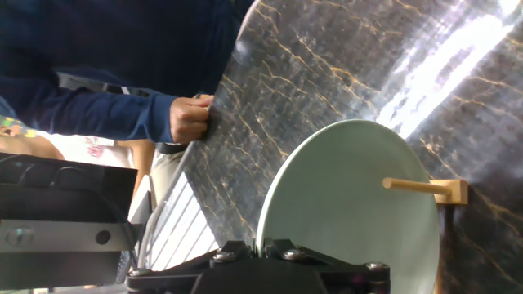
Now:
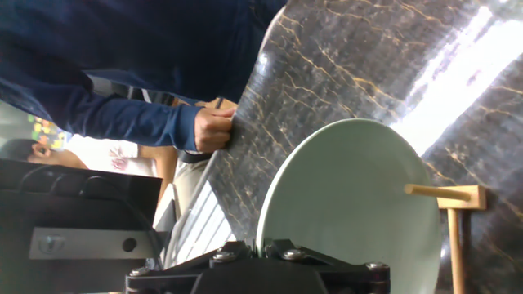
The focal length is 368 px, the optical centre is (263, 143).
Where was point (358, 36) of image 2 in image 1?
[336, 24]
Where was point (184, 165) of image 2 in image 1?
[161, 156]
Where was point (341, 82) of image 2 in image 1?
[319, 71]
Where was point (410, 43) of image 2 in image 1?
[388, 32]
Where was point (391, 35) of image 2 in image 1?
[369, 24]
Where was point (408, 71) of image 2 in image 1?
[385, 61]
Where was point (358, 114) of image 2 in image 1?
[335, 105]
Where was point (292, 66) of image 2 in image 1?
[269, 55]
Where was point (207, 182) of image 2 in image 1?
[182, 173]
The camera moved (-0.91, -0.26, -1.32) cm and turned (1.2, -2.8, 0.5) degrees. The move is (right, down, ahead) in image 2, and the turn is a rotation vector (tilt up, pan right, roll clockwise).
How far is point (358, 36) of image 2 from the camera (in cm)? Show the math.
In image 1: (336, 24)
Lens distortion: small
Corrected for the turn = (336, 24) rotated by (-1.2, 2.8, -0.5) degrees = (353, 31)
Disparity in x = 353 - 358 = -5 px, too small to triangulate
Depth by eye ~ 51.5 cm
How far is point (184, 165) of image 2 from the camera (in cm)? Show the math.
In image 1: (161, 156)
Lens distortion: small
Corrected for the turn = (161, 156) rotated by (-1.2, 2.8, -0.5) degrees = (180, 164)
Disparity in x = 180 - 184 = -4 px, too small to triangulate
Depth by eye ~ 154.1 cm
